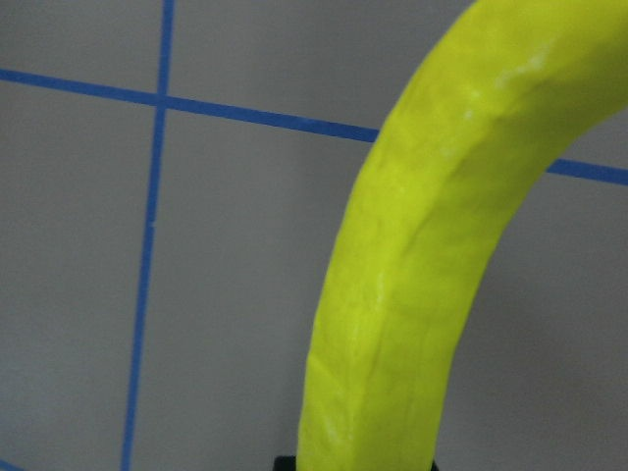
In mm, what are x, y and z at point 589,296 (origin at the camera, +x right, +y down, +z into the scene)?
(185, 42, 304)

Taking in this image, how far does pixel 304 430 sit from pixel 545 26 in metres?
0.108

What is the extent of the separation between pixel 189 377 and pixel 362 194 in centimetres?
33.8

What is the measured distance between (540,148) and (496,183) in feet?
0.038

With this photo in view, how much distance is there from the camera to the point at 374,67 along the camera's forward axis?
32.5 centimetres

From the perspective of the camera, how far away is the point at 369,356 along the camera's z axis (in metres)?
0.105

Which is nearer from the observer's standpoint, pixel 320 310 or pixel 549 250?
pixel 320 310

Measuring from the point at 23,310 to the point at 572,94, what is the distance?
19.74 inches

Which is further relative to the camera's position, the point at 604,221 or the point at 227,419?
the point at 227,419

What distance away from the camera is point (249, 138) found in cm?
35.8

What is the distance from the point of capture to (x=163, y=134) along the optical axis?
37.8 centimetres

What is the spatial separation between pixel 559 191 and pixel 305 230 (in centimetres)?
18.0

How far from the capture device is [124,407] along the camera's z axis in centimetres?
42.5

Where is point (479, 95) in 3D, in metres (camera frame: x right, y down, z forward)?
(0.035, -0.029, 0.096)

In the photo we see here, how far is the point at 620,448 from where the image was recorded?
1.014 feet

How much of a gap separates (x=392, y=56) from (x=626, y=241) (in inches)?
7.84

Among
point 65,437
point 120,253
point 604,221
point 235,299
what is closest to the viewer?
point 604,221

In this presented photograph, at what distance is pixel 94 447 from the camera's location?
1.448ft

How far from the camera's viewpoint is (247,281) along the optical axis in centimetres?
37.3

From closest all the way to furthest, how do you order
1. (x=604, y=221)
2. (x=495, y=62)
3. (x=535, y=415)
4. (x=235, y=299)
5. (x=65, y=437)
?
(x=495, y=62) < (x=604, y=221) < (x=535, y=415) < (x=235, y=299) < (x=65, y=437)

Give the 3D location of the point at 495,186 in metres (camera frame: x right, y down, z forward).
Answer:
(0.041, -0.011, 0.104)

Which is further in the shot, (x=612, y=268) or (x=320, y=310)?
(x=612, y=268)

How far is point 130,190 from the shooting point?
39.3cm
